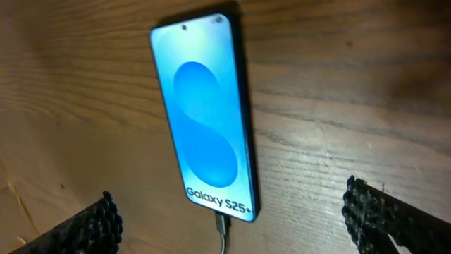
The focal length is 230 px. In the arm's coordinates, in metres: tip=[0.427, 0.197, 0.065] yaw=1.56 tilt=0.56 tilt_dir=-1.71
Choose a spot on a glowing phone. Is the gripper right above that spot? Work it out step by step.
Glowing phone: pixel (198, 55)
Spot straight below the gripper: (283, 144)
Error right in the image ≈ -0.060 m
Error up in the image ≈ 0.056 m
Image right, in the arm's axes = (cos(yaw), sin(yaw)) = (cos(1.56), sin(1.56)) = (0.011, 1.000)
Image up, in the arm's axes = (-sin(yaw), cos(yaw)) = (-1.000, 0.011)
Move = error right × image right + error up × image up = -0.060 × (0.011, 1.000) + 0.056 × (-1.000, 0.011) = (-0.057, -0.059) m
Target = tip + move = (0.427, 0.197) + (-0.057, -0.059) = (0.370, 0.138) m
Length of the move = √((-0.057)² + (-0.059)²) = 0.082 m
Lined up (within 0.02 m)? 0.082 ≥ 0.02, so no
